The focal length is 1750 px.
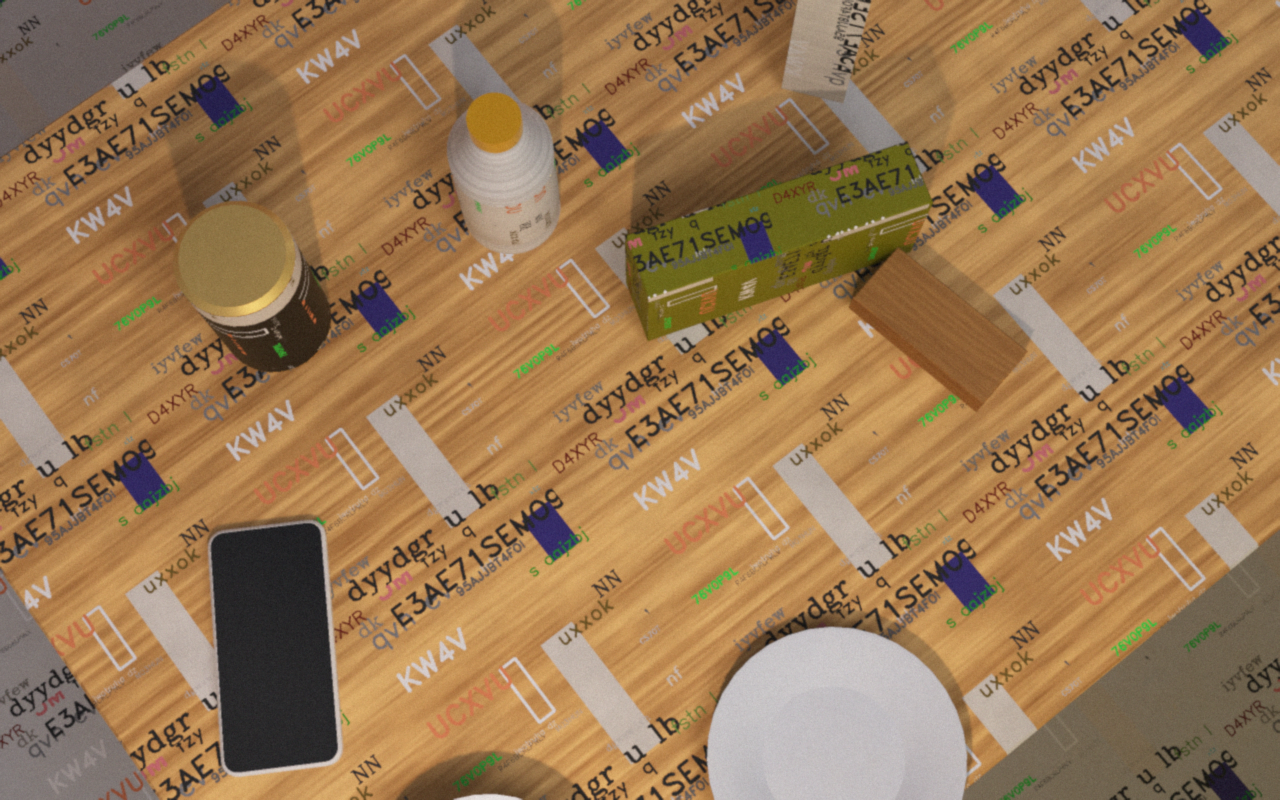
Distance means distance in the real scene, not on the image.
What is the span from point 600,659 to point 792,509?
0.143 metres

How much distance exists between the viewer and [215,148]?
1086mm

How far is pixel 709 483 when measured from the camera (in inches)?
40.68

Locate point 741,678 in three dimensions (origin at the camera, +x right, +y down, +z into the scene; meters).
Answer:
(0.057, 0.157, 0.985)

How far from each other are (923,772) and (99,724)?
112.7 cm

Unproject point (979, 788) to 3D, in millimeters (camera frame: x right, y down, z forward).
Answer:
(353, 404, 1818)

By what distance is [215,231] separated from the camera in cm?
94.3

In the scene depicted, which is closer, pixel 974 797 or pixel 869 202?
pixel 869 202

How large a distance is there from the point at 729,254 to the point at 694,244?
20mm

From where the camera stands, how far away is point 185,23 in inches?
80.05

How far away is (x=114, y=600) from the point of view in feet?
3.333

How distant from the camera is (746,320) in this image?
1.058 metres

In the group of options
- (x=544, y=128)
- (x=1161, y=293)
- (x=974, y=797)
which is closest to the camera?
(x=544, y=128)

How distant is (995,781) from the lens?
1.820 meters

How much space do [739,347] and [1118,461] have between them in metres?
0.234

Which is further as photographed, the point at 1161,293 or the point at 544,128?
the point at 1161,293

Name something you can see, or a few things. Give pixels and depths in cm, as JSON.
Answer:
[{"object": "bottle", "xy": [504, 174], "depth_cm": 96.6}, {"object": "box", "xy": [775, 240], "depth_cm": 98.0}]

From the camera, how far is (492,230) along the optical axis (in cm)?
103.0
